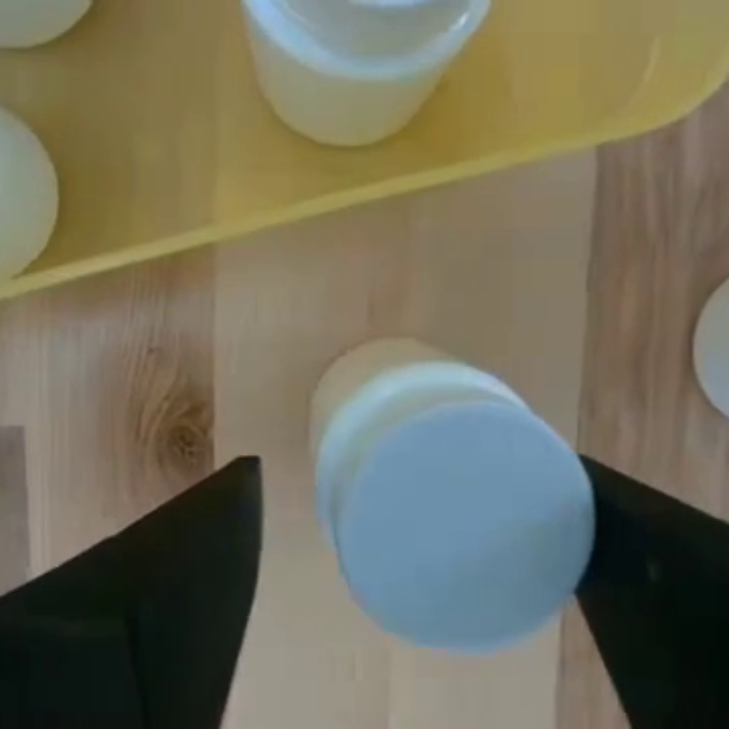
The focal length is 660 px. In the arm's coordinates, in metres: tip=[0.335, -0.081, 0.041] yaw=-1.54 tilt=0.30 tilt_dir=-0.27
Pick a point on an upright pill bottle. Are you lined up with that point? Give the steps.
Upright pill bottle: at (450, 497)
Going straight down, the gripper lands at: (416, 486)
Offset right in the image ≈ 0.000 m
Offset up in the image ≈ 0.004 m
Image right, in the arm's axes = (cos(yaw), sin(yaw)) = (cos(-1.54), sin(-1.54)) = (0.031, -1.000)
Image up, in the arm's axes = (-sin(yaw), cos(yaw)) = (1.000, 0.031)
Move = offset right · image right + offset up · image up = 0.000 · (0.031, -1.000) + 0.004 · (1.000, 0.031) = (0.004, 0.000) m
Goal = tip + move = (0.335, -0.081) + (0.004, 0.000) = (0.339, -0.081) m
Length of the move = √(0.004² + 0.000²) = 0.004 m
Lined up (within 0.02 m)? 0.004 < 0.02, so yes
